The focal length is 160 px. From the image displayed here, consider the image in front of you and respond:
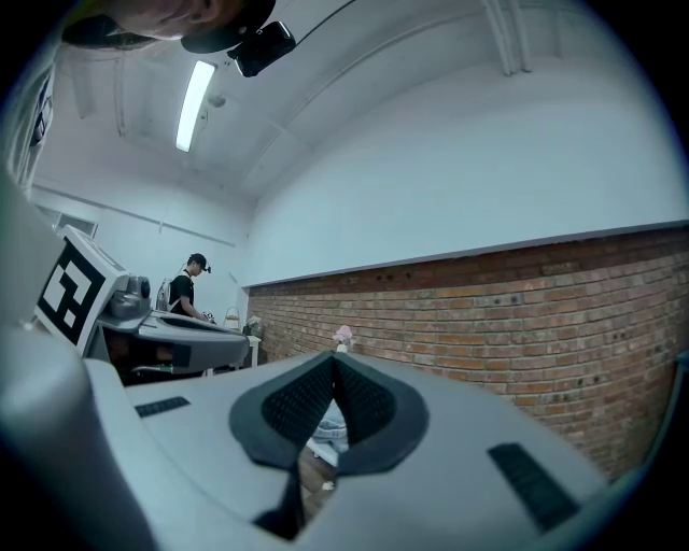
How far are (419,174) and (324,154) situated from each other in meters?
1.194

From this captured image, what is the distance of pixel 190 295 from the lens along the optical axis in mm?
1423

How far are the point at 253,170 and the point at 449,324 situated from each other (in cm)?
292.5

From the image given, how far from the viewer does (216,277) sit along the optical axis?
87.17 inches

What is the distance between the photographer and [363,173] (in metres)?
1.077

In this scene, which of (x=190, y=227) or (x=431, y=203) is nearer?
(x=431, y=203)

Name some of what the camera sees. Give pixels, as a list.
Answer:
- clothes (329, 431)
- person (184, 293)

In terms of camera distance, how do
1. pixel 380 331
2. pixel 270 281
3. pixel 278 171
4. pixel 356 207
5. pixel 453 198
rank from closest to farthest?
pixel 453 198
pixel 380 331
pixel 356 207
pixel 270 281
pixel 278 171

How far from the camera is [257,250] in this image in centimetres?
215.0

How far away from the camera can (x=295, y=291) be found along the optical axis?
5.252 feet

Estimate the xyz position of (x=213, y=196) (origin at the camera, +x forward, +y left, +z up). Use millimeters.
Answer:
(2164, 2082, 1319)

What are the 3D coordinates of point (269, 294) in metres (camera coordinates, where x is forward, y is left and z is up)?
(1.976, 0.877, -0.245)

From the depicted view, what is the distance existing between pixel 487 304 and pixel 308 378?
34.79 inches

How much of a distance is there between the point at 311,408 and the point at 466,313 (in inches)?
33.94

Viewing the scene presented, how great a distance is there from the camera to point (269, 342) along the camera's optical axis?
5.796ft

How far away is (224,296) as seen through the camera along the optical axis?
2.274 metres

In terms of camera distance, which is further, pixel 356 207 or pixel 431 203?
pixel 356 207

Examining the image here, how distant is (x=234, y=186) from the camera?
2383mm
